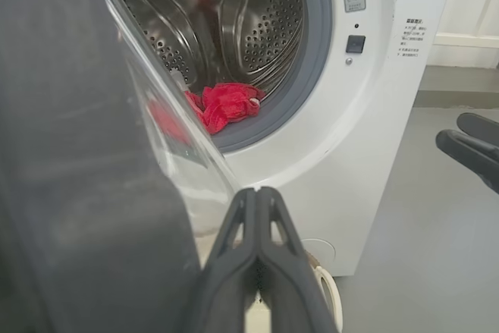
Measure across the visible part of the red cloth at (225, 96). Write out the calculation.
Real span ≈ 6.0 cm
Endpoints: (220, 83), (236, 121)
Span in pixels = √((236 − 220)² + (121 − 83)²) = 41 px
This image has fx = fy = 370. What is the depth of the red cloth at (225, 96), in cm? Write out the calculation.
Distance = focal length × real span ÷ span in pixels = 370 × 6.0 ÷ 41 = 54.1 cm
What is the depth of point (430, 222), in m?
0.818
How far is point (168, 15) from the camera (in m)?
0.732
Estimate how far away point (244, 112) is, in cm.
51.6
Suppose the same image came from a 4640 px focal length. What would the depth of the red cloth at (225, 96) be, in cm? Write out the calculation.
Distance = focal length × real span ÷ span in pixels = 4640 × 6.0 ÷ 41 = 679.0 cm
